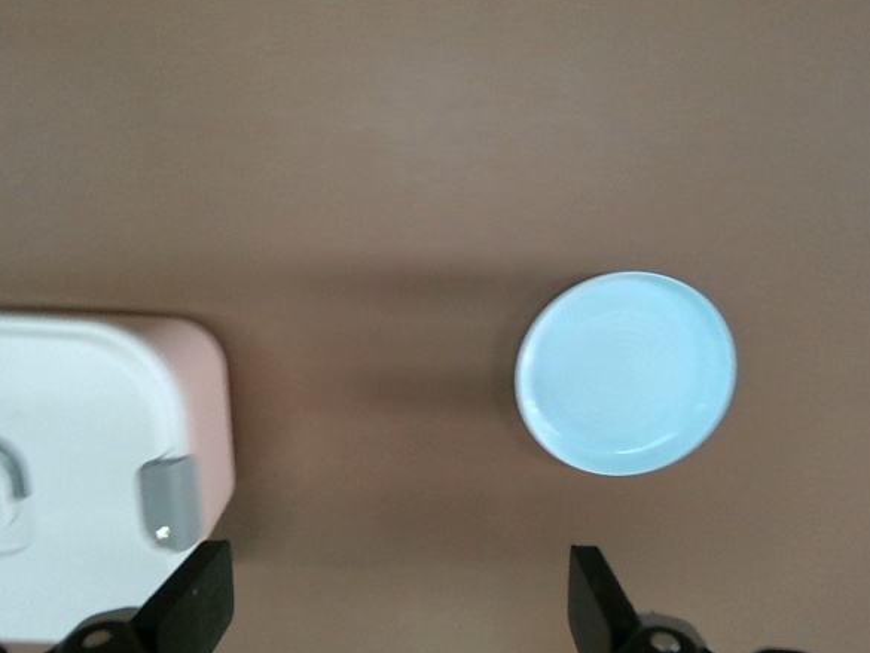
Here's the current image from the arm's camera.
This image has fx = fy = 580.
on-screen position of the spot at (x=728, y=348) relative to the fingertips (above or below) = above
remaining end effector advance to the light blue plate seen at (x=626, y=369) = 13.6 in
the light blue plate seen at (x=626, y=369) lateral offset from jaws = right 6.9 in
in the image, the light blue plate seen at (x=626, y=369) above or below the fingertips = above
